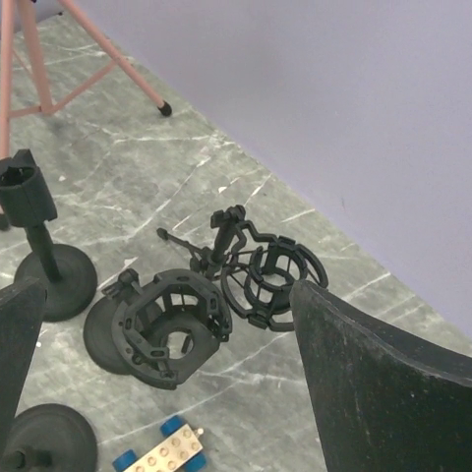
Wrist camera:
Q1. Along the approach direction, how far is the toy car near (x=175, y=454) past the fingertips? No need to be exact.
A1. about 4 centimetres

Q2. Along the gripper's forward direction, how far do the fingertips have left to the stand near (x=56, y=265)? No need to be exact.
A2. about 24 centimetres

Q3. Lateral offset, tool tip to the stand near (x=56, y=265)? No need to be exact.
A3. left by 15 centimetres

